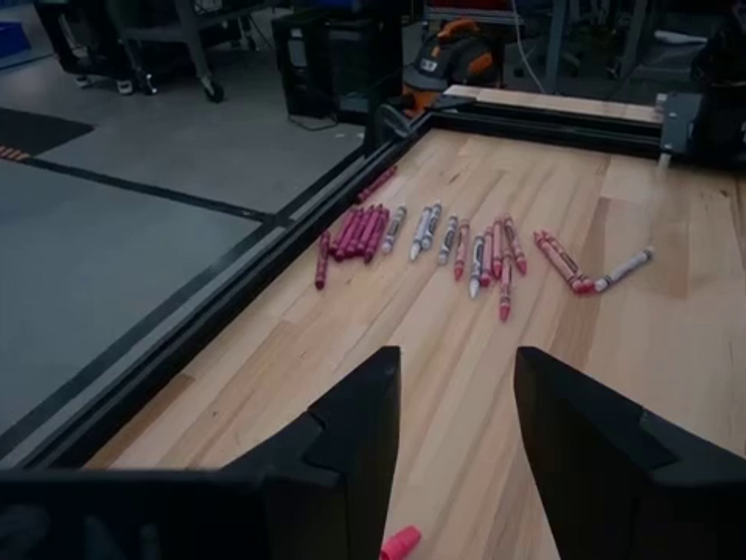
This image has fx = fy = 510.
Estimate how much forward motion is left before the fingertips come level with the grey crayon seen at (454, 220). It's 410 mm.
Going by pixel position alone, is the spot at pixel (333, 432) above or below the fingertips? In the picture, the spot at pixel (333, 432) is below the fingertips.
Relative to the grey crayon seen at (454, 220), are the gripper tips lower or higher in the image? The gripper tips are lower in the image.
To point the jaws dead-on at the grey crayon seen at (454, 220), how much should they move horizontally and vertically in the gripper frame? You'd move 22 mm right and 58 mm down.
